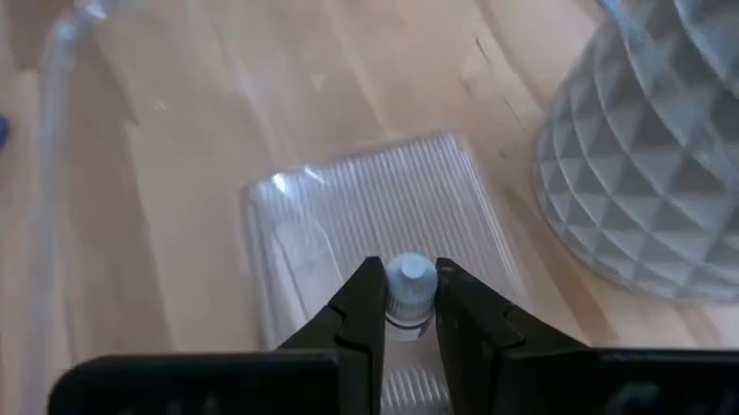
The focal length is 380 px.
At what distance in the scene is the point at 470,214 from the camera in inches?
7.44

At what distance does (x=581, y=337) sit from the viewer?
16.8cm

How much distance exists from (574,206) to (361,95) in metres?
0.13

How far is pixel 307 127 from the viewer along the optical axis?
209mm

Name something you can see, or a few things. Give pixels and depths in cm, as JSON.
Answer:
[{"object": "tiny food coloring bottle", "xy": [410, 284], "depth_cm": 9.0}]

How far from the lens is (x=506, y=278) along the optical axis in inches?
7.00

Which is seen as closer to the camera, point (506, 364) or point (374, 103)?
point (506, 364)

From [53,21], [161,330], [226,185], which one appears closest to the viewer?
[161,330]

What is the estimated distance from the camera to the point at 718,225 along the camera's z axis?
0.346ft

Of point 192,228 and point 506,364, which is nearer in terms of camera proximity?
point 506,364

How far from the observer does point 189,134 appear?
209mm

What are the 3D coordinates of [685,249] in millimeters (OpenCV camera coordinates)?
(101, 14, 121)

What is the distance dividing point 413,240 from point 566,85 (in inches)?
3.80

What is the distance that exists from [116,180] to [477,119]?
0.20 meters

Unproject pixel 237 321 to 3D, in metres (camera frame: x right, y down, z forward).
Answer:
(-0.064, 0.053, 0.174)

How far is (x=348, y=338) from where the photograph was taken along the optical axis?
0.205ft

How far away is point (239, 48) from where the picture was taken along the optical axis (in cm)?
23.0

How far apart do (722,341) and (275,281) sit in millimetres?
205
